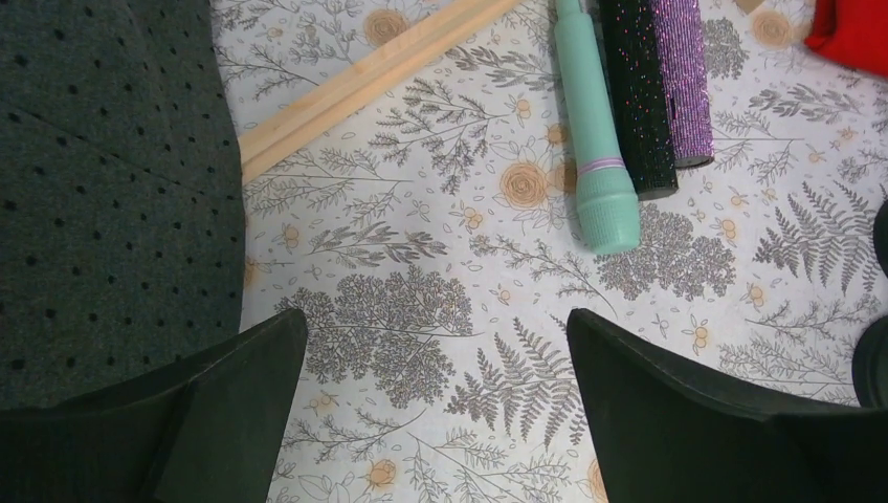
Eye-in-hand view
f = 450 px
The straight-line distance between the gripper tips and the glittery black microphone near (637,99) is 30.2cm.
Projected onto the approach axis, the distance from the fingertips to the glittery purple microphone near (689,44) comes to 29.0cm.
Ignoring sideways offset, the mint-green microphone near (605,191) is ahead of the fingertips along the gripper's axis by 17.0cm.
The left-right offset of the mint-green microphone near (605,191) with respect to the end effector is 12.0cm to the right.
From the hand's current position, the glittery purple microphone near (689,44) is to the right.
